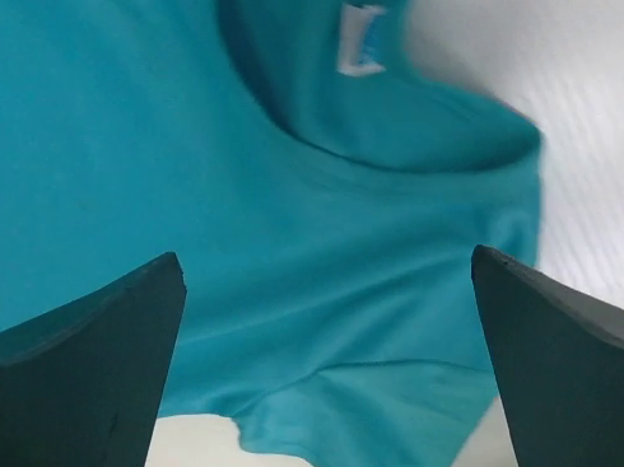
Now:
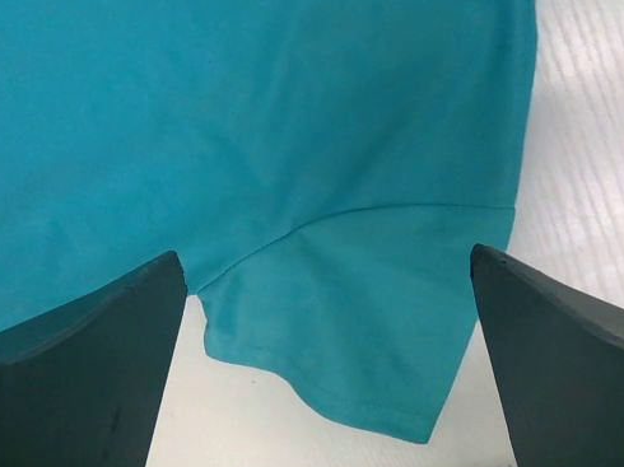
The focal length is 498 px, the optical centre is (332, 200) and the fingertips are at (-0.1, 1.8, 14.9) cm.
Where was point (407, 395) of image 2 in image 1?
out of view
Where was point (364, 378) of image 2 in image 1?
out of view
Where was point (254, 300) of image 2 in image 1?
[281, 416]
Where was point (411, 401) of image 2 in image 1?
out of view
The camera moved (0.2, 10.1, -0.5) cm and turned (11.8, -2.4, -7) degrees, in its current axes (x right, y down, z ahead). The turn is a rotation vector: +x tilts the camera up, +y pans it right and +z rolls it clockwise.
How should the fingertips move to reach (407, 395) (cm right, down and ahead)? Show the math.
Same point in image 1: out of view, so can't triangulate
Depth by eye ~ 26.4 cm
Right of the camera = (x - centre x) * depth / focal length = (407 - 332) * 26.4 / 498 = 4.0 cm
Down from the camera = (y - centre y) * depth / focal length = (395 - 200) * 26.4 / 498 = 10.3 cm
Offset = (right, down, depth) - fingertips = (4.0, 10.3, 26.4) - (-0.1, 1.8, 14.9) = (4.1, 8.5, 11.5) cm
Would closing now pinch that exact spot? no
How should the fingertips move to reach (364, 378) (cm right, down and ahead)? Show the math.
Same point in image 1: out of view, so can't triangulate
Depth by eye ~ 26.7 cm
Right of the camera = (x - centre x) * depth / focal length = (364 - 332) * 26.7 / 498 = 1.7 cm
Down from the camera = (y - centre y) * depth / focal length = (378 - 200) * 26.7 / 498 = 9.5 cm
Offset = (right, down, depth) - fingertips = (1.7, 9.5, 26.7) - (-0.1, 1.8, 14.9) = (1.8, 7.7, 11.8) cm
Would closing now pinch that exact spot? no
